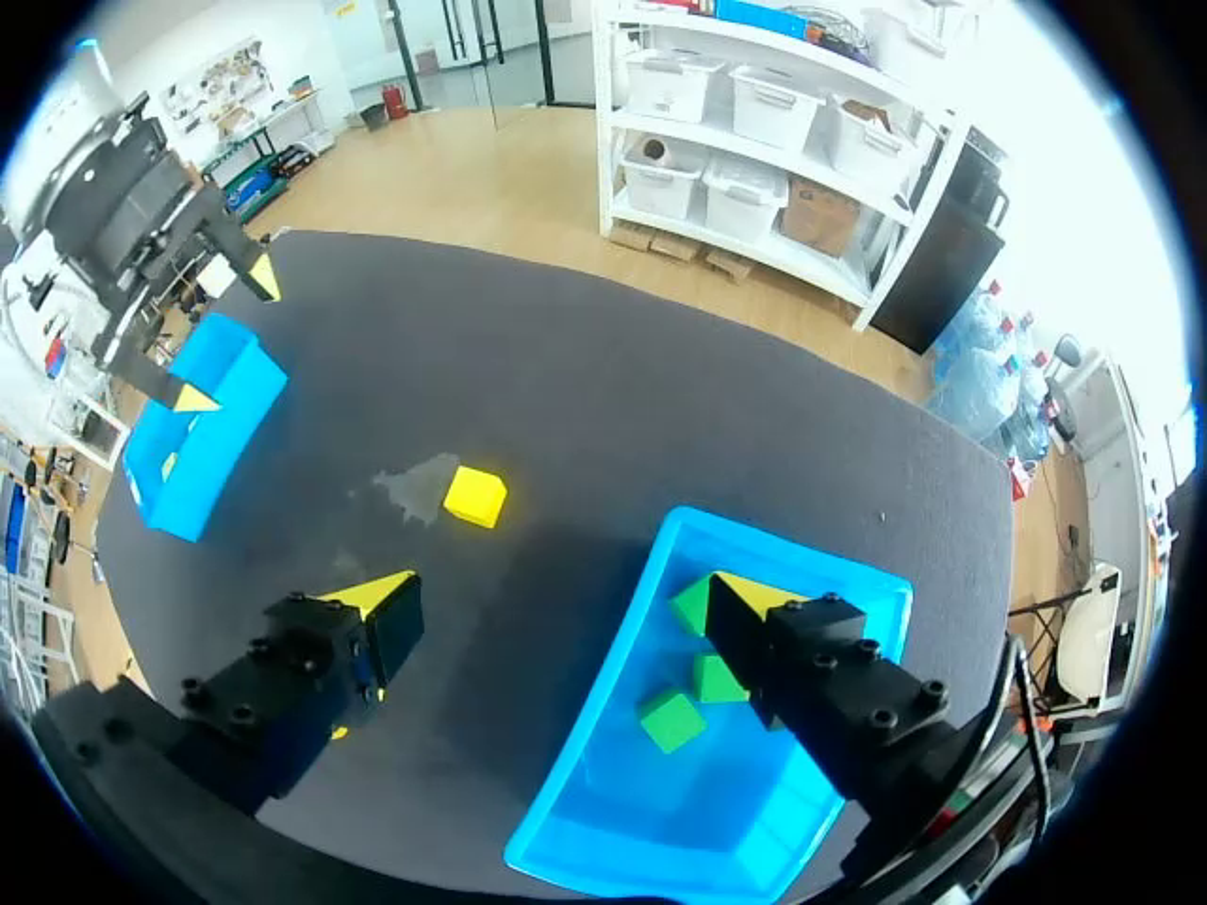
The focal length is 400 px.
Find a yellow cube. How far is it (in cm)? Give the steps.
Pixel: (476, 494)
Edges: (451, 486), (500, 505)
Size in pixels = √((500 − 451)² + (505 − 486)²) = 53 px
True size ≈ 3.5 cm
Distance = focal length × true size / size in pixels = 400 × 3.5 / 53 = 26.4 cm
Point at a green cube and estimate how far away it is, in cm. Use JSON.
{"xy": [672, 721], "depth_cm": 17.7}
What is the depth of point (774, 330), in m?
1.216
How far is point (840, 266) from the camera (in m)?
1.153
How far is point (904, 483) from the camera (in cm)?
26.2
